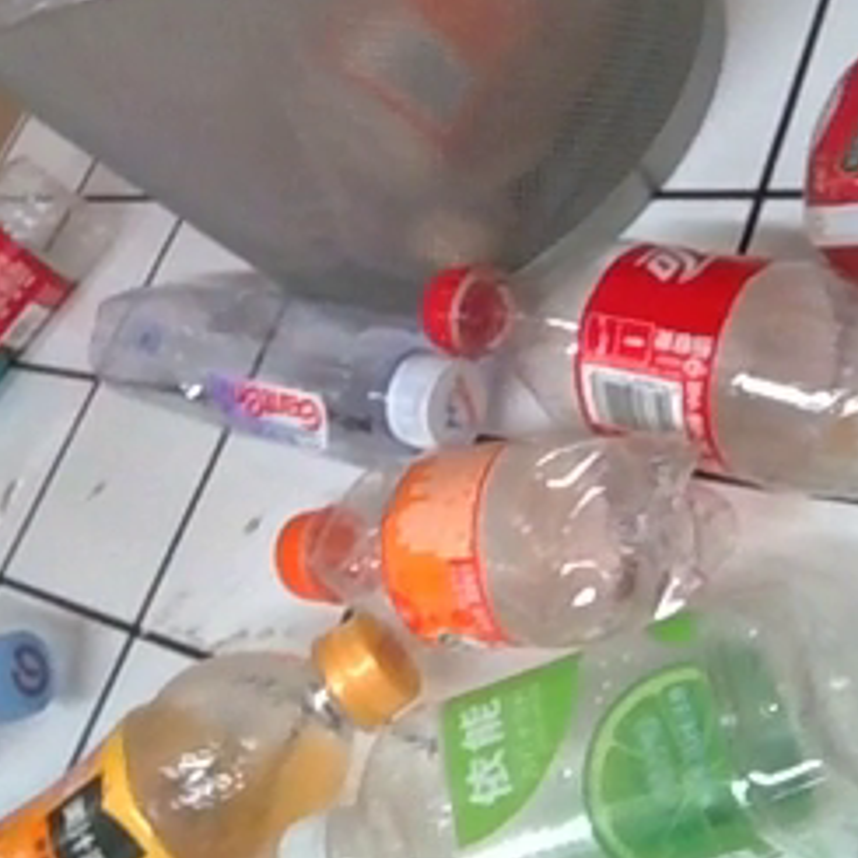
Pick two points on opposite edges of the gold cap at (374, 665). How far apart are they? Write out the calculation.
True size ≈ 2.4 cm
Edges: (334, 692), (404, 646)
Size in the image = √((404 − 334)² + (692 − 646)²) = 84 px
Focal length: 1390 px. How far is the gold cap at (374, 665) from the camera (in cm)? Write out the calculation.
Depth = focal length × true size ÷ size in the image = 1390 × 2.4 ÷ 84 = 39.7 cm
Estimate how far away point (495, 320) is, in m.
0.462
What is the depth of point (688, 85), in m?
0.486
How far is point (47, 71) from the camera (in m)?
0.417
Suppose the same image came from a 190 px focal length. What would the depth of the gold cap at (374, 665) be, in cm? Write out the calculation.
Depth = focal length × true size ÷ size in the image = 190 × 2.4 ÷ 84 = 5.4 cm
